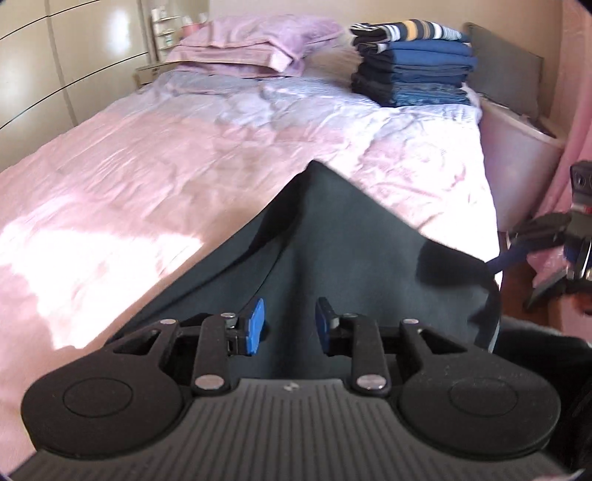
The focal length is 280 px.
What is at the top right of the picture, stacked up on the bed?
It is a stack of folded fabric items, mostly dark blue, with a striped one on top.

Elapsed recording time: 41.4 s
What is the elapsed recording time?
41.4 s

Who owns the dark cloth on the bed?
The photo can't tell.

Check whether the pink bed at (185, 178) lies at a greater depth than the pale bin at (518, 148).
No

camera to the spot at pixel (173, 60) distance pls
About 111.4 centimeters

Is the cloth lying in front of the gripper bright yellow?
No, the cloth in front of the gripper is dark grey or black.

